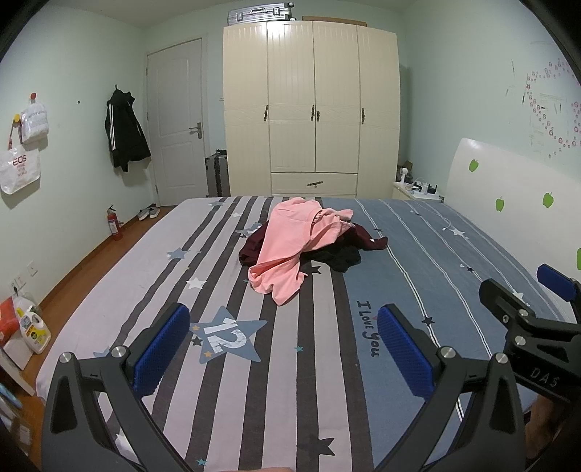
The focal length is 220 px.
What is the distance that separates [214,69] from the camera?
1.425 m
